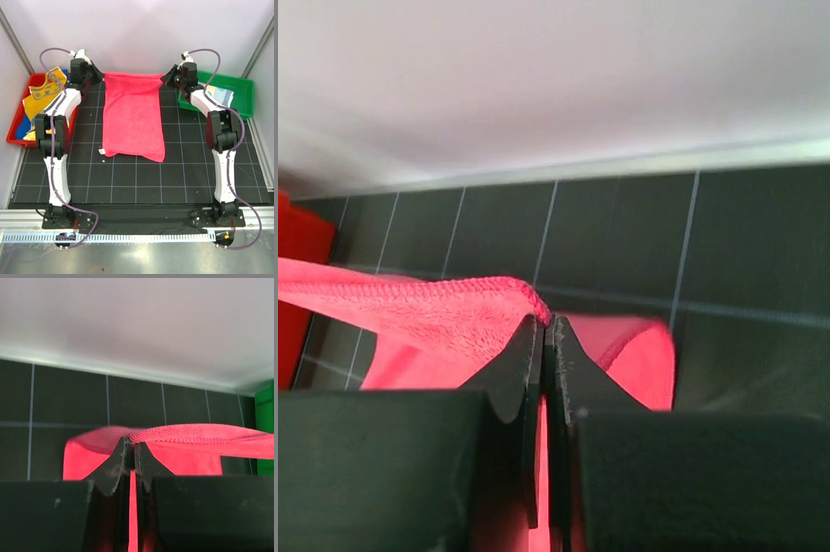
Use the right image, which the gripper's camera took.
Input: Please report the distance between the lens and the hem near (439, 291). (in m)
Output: 0.150
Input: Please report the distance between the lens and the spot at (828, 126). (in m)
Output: 0.230
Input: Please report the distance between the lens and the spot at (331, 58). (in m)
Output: 0.268
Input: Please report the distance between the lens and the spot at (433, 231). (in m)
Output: 0.415
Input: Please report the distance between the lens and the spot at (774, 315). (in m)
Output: 0.229
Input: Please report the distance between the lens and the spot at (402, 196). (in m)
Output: 0.461
